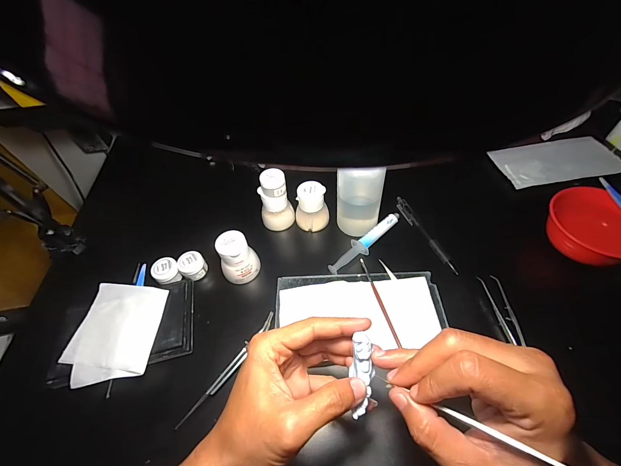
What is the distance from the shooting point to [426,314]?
1.128 feet

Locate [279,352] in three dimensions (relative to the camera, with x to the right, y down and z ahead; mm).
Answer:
(-24, 92, 226)

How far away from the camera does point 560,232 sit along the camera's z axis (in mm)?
362

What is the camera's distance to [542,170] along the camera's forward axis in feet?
1.528

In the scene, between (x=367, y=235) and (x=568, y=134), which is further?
(x=568, y=134)

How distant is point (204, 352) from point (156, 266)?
0.133m

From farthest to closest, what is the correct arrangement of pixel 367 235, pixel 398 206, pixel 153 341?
pixel 398 206 > pixel 367 235 > pixel 153 341

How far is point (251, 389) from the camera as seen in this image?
21.0cm

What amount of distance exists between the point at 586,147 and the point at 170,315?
702mm

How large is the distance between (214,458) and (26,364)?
351 mm

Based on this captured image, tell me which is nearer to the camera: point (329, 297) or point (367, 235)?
point (329, 297)

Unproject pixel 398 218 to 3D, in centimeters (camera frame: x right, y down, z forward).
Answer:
(13.1, -2.1, 43.4)

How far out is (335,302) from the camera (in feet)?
1.202

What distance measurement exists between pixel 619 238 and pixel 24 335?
30.02 inches

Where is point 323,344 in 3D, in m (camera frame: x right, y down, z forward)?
(0.012, 0.096, 0.250)

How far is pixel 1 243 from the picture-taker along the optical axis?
1.819ft

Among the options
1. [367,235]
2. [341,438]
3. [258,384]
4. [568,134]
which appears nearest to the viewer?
[258,384]

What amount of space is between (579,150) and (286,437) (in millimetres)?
629

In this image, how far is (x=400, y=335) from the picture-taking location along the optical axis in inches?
13.01

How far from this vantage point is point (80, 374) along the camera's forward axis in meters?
0.316

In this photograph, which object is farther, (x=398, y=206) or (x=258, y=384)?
(x=398, y=206)

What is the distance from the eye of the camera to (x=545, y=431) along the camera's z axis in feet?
0.501
